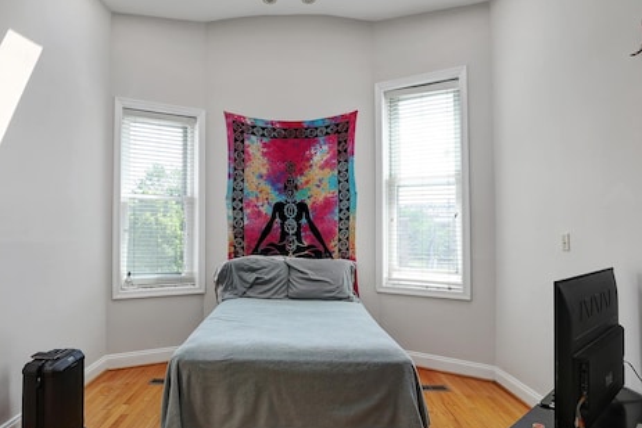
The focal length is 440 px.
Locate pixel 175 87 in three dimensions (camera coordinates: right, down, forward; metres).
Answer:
(-1.37, -1.18, 3.97)

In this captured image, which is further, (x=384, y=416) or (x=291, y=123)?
(x=291, y=123)

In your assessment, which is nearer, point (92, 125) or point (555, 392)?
point (555, 392)

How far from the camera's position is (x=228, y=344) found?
2322 millimetres

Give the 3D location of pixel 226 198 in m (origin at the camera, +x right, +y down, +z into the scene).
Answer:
(-0.90, -0.15, 4.08)

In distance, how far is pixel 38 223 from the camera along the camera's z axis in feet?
8.76

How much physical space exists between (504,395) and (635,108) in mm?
2163

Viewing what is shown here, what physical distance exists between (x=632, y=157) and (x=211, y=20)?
11.3 ft

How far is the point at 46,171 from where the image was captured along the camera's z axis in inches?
108

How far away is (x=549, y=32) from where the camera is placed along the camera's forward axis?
301 centimetres

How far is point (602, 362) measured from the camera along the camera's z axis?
1817 millimetres

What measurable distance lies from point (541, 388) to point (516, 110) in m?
1.96

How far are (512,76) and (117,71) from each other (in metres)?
3.29

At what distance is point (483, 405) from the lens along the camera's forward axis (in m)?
3.23

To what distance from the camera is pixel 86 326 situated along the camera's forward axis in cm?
333

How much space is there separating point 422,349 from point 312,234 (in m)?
1.38

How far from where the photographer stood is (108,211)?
12.1 feet

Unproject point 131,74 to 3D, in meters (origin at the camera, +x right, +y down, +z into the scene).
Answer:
(-1.72, -1.27, 3.80)

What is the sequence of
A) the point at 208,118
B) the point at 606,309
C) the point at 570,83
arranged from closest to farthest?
the point at 606,309, the point at 570,83, the point at 208,118

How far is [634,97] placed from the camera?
231 centimetres

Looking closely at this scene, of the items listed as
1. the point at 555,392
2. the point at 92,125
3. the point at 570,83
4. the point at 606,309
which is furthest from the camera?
the point at 92,125

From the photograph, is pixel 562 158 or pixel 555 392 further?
pixel 562 158

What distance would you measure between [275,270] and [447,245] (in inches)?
58.9
